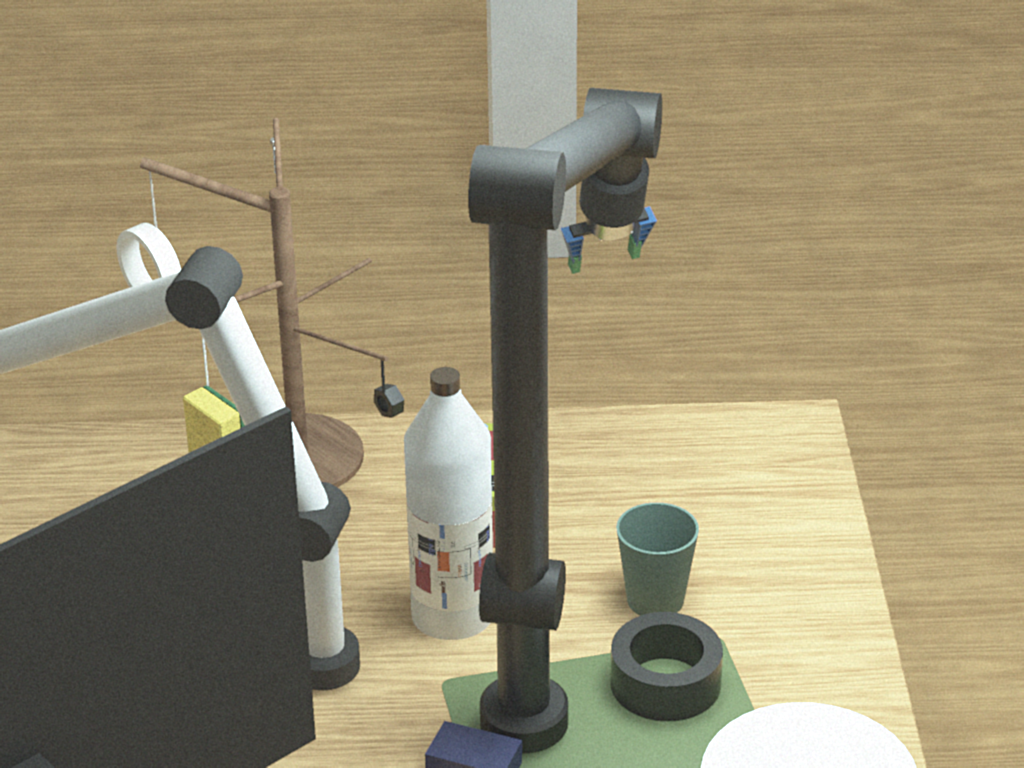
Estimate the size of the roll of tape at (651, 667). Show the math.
True span: about 11.2 cm
Endpoints: (610, 667), (721, 667)
Span in pixels = 721 - 610 = 111 px
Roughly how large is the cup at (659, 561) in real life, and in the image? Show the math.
True span: about 11.7 cm
Endpoints: (655, 502), (664, 611)
Span in pixels = sqrt((664 - 655)^2 + (611 - 502)^2) = 109 px
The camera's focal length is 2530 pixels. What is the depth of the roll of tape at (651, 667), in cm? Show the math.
Depth = focal length * true span / span in pixels = 2530 * 11.2 / 111 = 255.3 cm
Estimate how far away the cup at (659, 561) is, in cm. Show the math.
Depth = focal length * true span / span in pixels = 2530 * 11.7 / 109 = 271.6 cm
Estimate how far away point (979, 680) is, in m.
3.608
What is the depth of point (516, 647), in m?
2.467
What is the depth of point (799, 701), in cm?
258.8
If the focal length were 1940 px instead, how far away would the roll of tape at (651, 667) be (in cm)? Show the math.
Depth = focal length * true span / span in pixels = 1940 * 11.2 / 111 = 195.7 cm
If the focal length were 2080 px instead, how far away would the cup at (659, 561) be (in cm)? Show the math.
Depth = focal length * true span / span in pixels = 2080 * 11.7 / 109 = 223.3 cm
